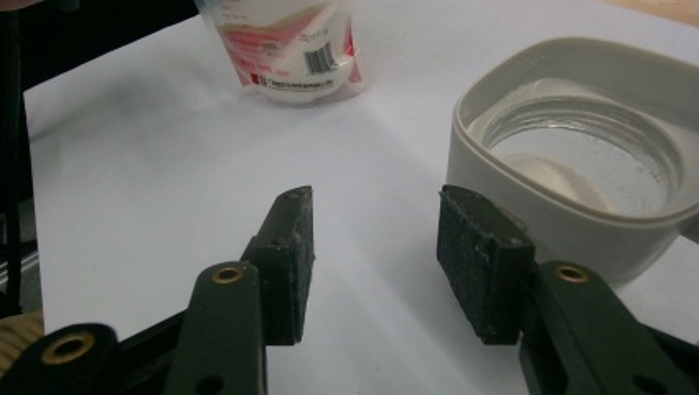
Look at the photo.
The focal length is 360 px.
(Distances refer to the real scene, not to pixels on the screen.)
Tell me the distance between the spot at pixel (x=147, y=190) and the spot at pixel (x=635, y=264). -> Roughly 0.302 m.
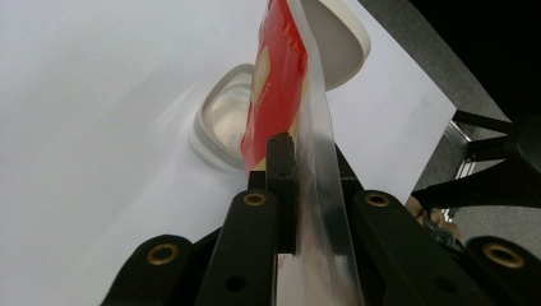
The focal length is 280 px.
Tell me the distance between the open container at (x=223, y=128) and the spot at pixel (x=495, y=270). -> Roughly 0.281 m.
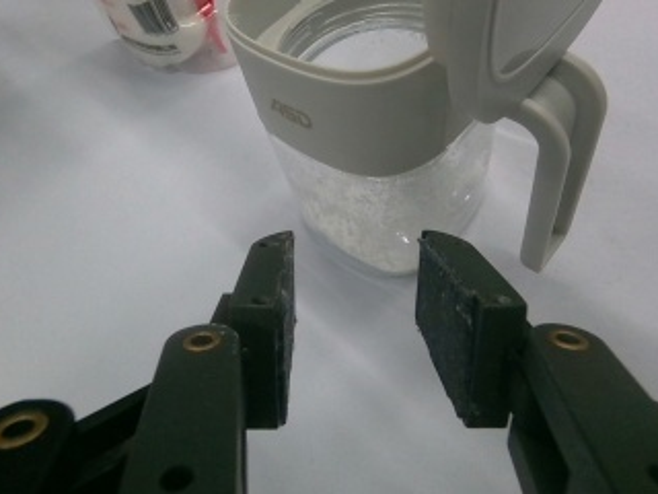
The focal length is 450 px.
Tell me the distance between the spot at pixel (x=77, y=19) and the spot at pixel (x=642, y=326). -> Roughly 0.442 m.
